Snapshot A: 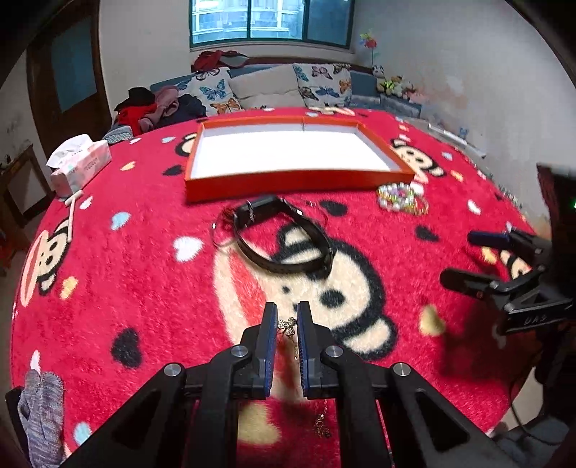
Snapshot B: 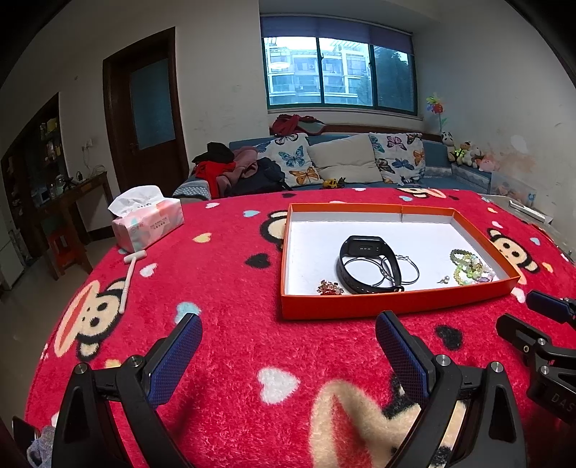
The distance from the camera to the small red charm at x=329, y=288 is 8.6 inches.
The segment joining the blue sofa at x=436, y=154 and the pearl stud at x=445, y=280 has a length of 90.9 inches.
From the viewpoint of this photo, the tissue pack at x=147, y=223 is 12.2 inches away.
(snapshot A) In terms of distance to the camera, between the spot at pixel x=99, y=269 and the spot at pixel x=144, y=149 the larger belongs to the spot at pixel x=144, y=149.
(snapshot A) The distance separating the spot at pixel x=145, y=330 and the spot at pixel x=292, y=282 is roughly 4.9 inches.
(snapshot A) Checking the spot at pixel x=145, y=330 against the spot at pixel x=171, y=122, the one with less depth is the spot at pixel x=145, y=330.
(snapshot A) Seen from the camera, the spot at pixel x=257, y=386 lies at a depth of 2.4 inches.
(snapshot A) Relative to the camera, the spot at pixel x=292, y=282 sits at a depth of 6.8 inches.
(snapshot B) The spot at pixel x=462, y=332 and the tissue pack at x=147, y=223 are 17.5 inches apart.
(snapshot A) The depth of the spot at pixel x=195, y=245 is 7.5 inches.
